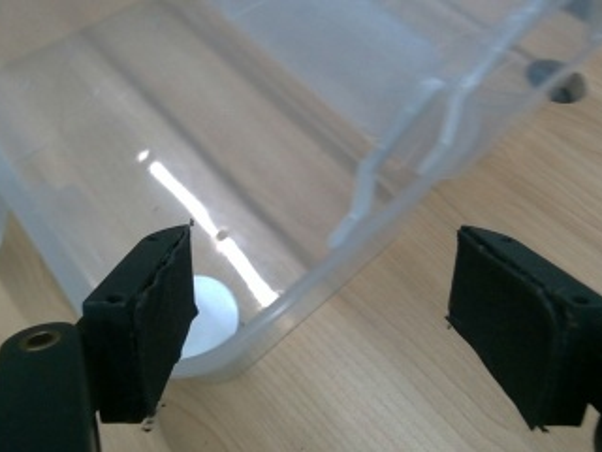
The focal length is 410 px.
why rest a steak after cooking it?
Resting lets the juices redistribute so less runs out when you cut it.
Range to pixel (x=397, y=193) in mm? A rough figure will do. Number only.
286
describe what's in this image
Two black gripper fingers are held open over a light wooden surface, near a clear plastic bin with a round white object visible at its near end.
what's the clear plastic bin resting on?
a light wood-grain surface
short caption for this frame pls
Gripper by a clear bin
